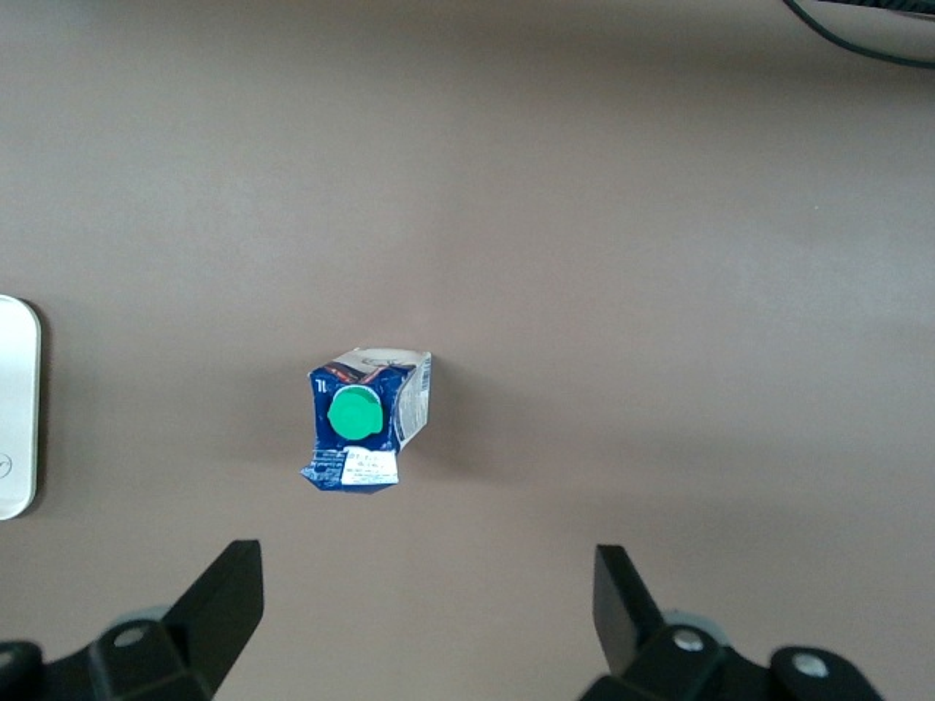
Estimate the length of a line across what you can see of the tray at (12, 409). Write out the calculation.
Real size: about 20.9 cm
Edges: (21, 300), (21, 514)
Size in pixels = 514 - 300 = 214 px
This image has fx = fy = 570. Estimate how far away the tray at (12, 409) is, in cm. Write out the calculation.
Distance from the camera = focal length * real size / size in pixels = 570 * 20.9 / 214 = 55.7 cm
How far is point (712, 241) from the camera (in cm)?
53.2
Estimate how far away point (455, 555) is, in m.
0.559
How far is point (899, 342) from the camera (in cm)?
53.9
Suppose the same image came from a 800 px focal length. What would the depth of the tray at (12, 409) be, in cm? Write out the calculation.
Distance from the camera = focal length * real size / size in pixels = 800 * 20.9 / 214 = 78.1 cm
